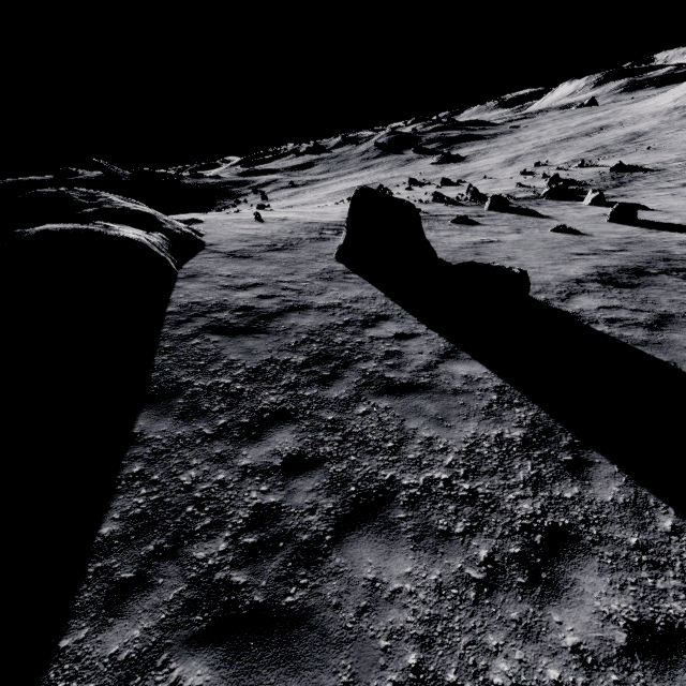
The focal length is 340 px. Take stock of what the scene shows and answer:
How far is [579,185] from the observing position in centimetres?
3566

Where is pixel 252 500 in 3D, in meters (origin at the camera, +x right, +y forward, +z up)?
(-1.21, 4.57, -2.09)

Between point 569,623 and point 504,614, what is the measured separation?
0.61m

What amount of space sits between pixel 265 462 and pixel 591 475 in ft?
15.1

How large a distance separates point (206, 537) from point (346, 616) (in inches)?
74.1

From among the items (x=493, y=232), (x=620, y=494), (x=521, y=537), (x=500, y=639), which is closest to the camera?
(x=500, y=639)

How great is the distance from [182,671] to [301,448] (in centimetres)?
266

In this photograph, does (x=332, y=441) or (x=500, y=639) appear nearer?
(x=500, y=639)

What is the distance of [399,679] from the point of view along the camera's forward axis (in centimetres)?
309

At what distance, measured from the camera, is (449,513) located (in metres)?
4.35

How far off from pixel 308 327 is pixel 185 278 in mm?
5100

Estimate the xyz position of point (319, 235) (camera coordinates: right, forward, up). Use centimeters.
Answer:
(-114, 1700, 534)

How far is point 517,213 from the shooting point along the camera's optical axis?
24703mm

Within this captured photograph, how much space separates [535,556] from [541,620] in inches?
24.4

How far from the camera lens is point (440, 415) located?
229 inches

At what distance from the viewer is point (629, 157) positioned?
45.0 metres

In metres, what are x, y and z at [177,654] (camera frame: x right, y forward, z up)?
(-1.59, 3.29, -2.98)

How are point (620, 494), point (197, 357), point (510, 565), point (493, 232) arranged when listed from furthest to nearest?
point (493, 232) > point (197, 357) > point (620, 494) > point (510, 565)

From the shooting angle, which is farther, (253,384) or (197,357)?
(197,357)

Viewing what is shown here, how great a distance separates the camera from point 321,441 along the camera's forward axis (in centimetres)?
539

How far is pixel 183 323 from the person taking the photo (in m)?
8.35

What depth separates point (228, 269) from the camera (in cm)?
1166

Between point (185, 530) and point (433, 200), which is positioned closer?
point (185, 530)
